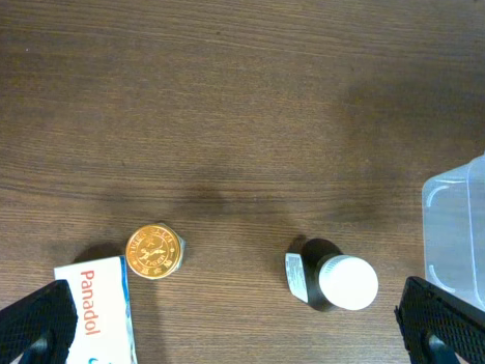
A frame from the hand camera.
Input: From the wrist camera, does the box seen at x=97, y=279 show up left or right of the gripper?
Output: That's left.
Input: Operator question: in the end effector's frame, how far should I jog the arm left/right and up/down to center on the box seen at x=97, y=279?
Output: It's 4.3 inches left and 4.4 inches down.
